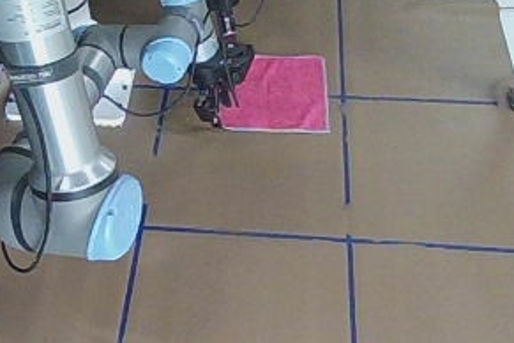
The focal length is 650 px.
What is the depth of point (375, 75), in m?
1.507
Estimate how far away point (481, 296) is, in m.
1.164
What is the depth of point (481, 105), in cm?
144.8
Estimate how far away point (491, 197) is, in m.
1.296
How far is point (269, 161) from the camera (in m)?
1.348
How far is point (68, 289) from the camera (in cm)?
117.1
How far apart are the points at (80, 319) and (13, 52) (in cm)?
53.7
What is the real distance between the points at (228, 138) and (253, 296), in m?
0.393
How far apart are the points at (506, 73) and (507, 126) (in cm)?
17.2
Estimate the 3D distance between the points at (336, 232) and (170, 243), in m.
0.319
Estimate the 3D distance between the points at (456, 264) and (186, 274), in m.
0.502
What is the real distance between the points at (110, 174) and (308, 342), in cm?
47.6
